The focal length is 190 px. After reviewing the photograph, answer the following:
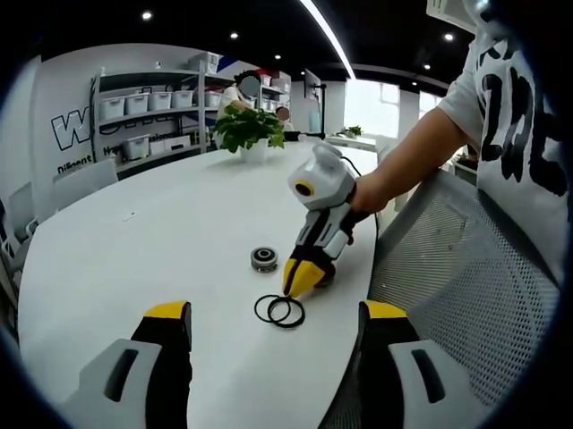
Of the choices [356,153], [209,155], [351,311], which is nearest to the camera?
[351,311]

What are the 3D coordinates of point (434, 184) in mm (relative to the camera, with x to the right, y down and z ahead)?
(266, -59, 249)

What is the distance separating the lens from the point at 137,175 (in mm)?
850

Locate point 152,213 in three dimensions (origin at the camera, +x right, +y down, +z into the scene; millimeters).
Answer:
(-363, -14, 442)

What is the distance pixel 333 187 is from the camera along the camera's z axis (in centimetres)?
22.5

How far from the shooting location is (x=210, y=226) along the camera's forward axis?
0.387m

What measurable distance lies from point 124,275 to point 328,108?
5810 mm

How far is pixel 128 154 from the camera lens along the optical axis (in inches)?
64.59

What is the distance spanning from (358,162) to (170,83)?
2835 mm

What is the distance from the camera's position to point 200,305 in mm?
214

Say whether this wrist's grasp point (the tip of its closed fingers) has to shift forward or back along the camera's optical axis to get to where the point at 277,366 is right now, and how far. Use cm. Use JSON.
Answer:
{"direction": "forward", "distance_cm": 3.5}

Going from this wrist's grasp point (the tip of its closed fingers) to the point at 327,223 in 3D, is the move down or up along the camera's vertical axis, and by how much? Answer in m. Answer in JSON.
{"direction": "up", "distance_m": 0.051}

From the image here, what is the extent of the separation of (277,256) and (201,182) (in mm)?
517

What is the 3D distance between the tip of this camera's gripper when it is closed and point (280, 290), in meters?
0.138

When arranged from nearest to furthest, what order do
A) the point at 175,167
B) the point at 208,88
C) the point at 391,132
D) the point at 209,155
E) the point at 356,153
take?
the point at 175,167 → the point at 209,155 → the point at 356,153 → the point at 208,88 → the point at 391,132

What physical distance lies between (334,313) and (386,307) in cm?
14.0

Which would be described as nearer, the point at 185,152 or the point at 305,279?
the point at 305,279

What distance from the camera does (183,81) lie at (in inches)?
79.57

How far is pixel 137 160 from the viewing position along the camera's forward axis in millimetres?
1659

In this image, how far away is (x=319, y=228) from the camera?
0.269 metres

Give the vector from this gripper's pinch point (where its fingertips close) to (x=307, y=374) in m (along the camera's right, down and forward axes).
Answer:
(0.022, 0.100, 0.026)

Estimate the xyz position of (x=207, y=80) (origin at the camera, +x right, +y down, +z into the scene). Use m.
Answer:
(-1.161, -2.122, 2.191)

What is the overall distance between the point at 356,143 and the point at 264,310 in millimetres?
3469

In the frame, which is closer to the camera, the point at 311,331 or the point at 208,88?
the point at 311,331

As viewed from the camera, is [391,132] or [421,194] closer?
[421,194]

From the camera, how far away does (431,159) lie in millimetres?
233

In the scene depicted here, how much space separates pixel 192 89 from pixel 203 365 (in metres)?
3.379
